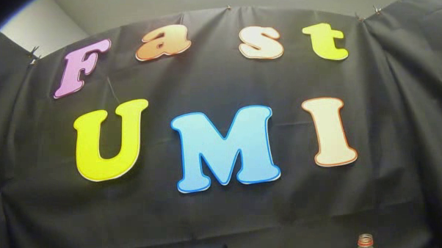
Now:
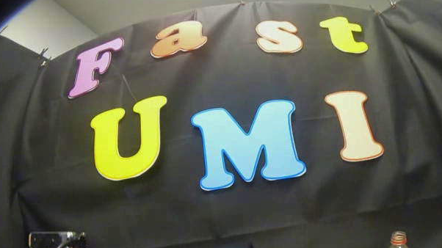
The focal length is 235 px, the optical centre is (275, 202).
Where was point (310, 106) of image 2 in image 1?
[287, 112]
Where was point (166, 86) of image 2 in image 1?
[148, 89]
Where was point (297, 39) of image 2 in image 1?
[279, 46]
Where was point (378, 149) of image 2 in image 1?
[352, 154]
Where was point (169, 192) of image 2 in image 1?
[147, 194]
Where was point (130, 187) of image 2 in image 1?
[110, 188]
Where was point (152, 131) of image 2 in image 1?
[132, 134]
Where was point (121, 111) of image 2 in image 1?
[103, 113]
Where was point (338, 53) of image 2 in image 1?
[318, 60]
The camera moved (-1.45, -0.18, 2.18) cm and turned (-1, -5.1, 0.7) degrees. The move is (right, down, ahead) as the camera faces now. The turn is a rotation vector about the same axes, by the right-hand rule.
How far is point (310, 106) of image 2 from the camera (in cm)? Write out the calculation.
Match in image 1: (287, 112)
Lens distortion: too large to triangulate
Depth ≈ 70.4 cm
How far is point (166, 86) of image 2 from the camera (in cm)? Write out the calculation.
Match in image 1: (148, 89)
Lens distortion: too large to triangulate
Depth ≈ 66.5 cm
